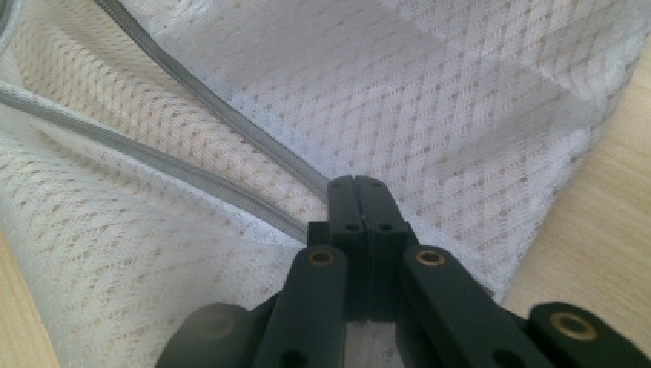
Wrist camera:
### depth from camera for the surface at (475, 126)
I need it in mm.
114 millimetres

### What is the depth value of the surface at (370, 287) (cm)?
8.1 centimetres

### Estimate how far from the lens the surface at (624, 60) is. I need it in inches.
4.7 inches

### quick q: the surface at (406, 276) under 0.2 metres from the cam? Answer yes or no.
Yes

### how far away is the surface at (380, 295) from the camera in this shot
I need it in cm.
8.0 centimetres

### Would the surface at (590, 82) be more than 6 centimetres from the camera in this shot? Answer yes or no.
Yes

